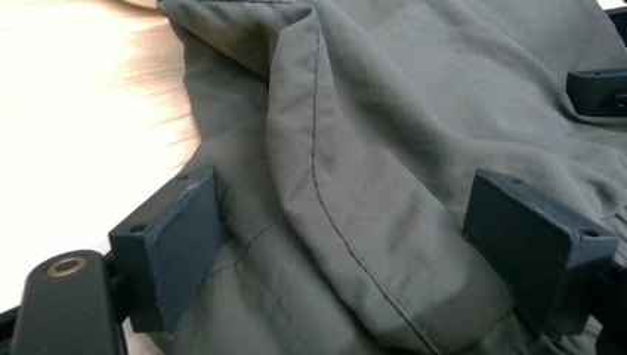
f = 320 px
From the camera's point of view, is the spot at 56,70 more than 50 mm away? yes
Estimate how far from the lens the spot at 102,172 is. approx. 102 mm
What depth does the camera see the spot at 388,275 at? approx. 85 mm
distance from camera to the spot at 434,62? approx. 149 mm
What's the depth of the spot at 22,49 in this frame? approx. 116 mm
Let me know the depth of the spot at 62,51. approx. 120 mm
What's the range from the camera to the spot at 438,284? approx. 85 mm
